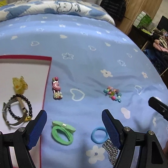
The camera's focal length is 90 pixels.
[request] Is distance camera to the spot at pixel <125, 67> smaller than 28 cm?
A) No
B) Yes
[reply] A
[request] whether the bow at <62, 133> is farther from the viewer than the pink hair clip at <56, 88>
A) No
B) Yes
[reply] A
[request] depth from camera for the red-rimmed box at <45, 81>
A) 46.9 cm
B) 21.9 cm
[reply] B
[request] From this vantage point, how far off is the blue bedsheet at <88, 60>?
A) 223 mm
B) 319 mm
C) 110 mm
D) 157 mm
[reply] B
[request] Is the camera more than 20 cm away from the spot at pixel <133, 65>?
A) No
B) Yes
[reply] B
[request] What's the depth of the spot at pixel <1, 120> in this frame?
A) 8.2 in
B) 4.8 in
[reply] B
